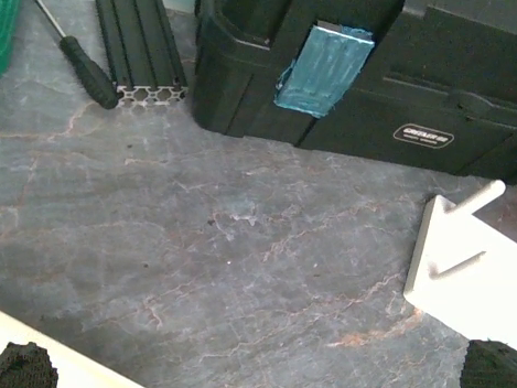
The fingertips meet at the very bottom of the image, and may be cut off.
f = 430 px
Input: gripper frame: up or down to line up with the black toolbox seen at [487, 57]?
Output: Up
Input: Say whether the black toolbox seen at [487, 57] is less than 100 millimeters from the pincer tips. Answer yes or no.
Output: No
